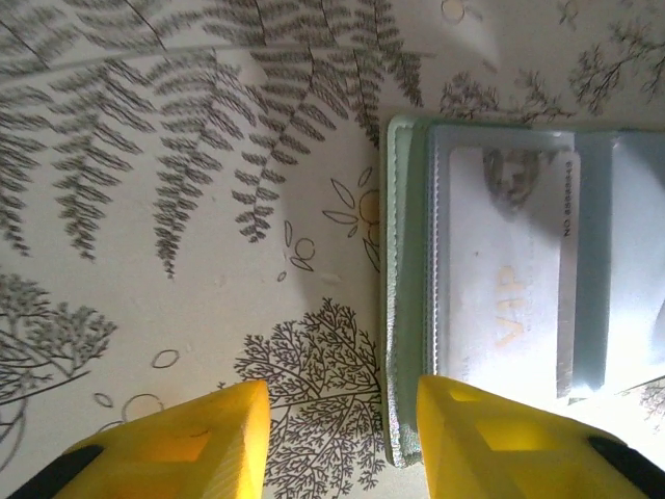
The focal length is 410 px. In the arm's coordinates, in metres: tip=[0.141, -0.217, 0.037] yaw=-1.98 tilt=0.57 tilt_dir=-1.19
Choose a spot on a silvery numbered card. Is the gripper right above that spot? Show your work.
Silvery numbered card: pixel (511, 236)
Spot straight below the gripper: (309, 366)
Gap right in the image ≈ 0.062 m
Gap up in the image ≈ 0.036 m
Image right, in the arm's axes = (cos(yaw), sin(yaw)) = (cos(-1.98), sin(-1.98)) = (-0.398, -0.917)
Image up, in the arm's axes = (-sin(yaw), cos(yaw)) = (0.917, -0.398)
Move = gap right × image right + gap up × image up = 0.062 × (-0.398, -0.917) + 0.036 × (0.917, -0.398) = (0.008, -0.071) m
Target = tip + move = (0.141, -0.217) + (0.008, -0.071) = (0.149, -0.288) m
Distance to move = √(0.008² + (-0.071)²) = 0.071 m
Lined up (within 0.02 m)? 0.071 ≥ 0.02, so no
